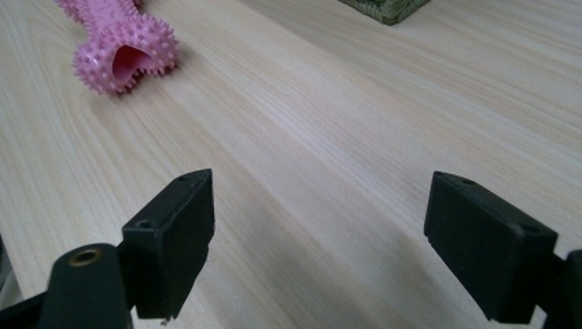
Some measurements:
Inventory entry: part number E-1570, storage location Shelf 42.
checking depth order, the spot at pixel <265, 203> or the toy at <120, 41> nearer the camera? The spot at pixel <265, 203>.
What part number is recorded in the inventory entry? The recorded part number is E-1570.
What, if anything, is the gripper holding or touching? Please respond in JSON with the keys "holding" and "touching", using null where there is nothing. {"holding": null, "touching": null}
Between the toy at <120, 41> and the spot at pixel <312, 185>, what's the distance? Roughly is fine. Roughly 13 cm.
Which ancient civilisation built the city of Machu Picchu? The Inca civilisation
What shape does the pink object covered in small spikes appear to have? The pink object appears to be shaped like a bone.
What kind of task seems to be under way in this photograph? Tabletop object manipulation
